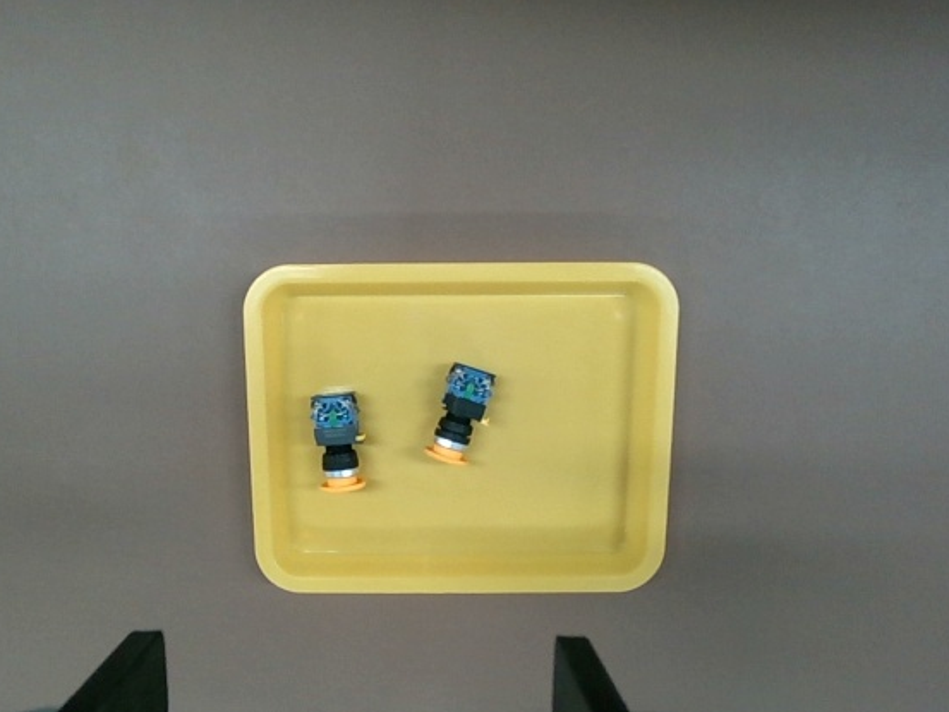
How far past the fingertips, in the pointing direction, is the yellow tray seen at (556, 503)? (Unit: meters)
~0.392 meters
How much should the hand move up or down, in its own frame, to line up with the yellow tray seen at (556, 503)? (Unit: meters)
down by 0.064 meters
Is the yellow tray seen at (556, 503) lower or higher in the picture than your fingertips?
higher
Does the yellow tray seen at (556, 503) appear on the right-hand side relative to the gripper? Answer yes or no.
yes
